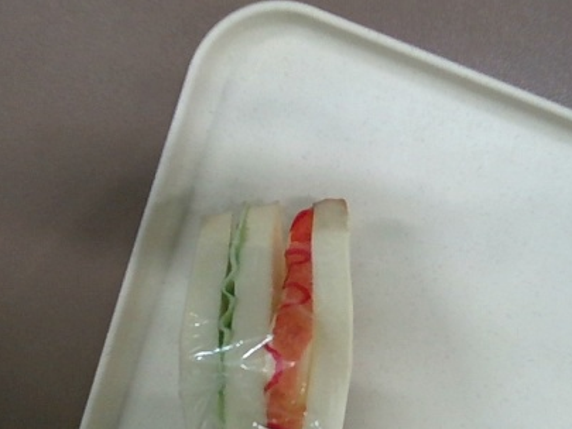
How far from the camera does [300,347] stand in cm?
14.8

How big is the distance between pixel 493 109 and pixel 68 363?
0.672ft

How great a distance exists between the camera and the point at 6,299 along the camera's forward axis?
0.244 m

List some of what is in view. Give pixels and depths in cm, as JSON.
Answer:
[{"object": "cream tray", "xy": [514, 274], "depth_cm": 20.4}, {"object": "sandwich", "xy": [274, 359], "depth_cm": 14.5}]

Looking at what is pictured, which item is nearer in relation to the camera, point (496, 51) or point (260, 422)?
point (260, 422)

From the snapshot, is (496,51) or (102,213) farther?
(102,213)

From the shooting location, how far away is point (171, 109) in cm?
22.4

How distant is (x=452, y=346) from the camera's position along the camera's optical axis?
0.210 m

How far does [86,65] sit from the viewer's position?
0.228m

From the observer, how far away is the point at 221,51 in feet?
0.701

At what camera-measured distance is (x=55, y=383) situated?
0.801ft

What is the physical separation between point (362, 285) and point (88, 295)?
0.116m

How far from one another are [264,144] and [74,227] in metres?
0.088

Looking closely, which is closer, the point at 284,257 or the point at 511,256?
the point at 284,257

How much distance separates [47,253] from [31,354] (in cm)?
4.7

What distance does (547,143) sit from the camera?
0.652 ft

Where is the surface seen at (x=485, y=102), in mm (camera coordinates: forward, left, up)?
(201, -74, 41)

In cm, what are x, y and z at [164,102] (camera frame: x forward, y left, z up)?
(22.4, 4.7, 4.3)
